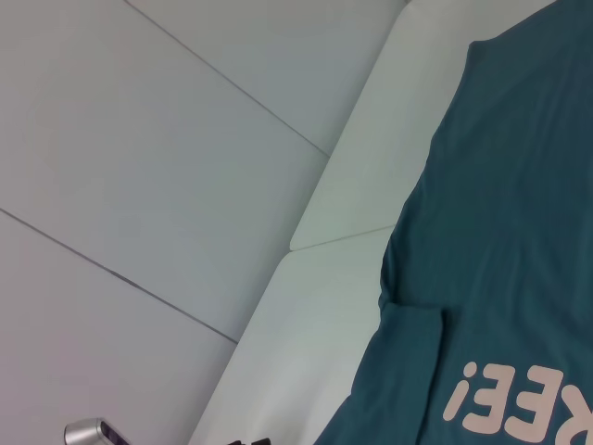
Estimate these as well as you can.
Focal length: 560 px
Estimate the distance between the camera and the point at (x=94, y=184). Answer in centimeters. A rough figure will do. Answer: Roughly 88 cm
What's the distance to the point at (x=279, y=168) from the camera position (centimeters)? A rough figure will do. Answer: Roughly 104 cm
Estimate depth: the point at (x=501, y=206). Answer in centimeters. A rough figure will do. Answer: Roughly 54 cm
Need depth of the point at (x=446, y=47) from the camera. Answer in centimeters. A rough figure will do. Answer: Roughly 88 cm
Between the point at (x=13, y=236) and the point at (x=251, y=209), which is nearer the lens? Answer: The point at (x=13, y=236)
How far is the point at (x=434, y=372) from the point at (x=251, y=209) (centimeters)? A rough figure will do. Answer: Roughly 57 cm
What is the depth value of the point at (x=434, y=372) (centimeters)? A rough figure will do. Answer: Roughly 49 cm
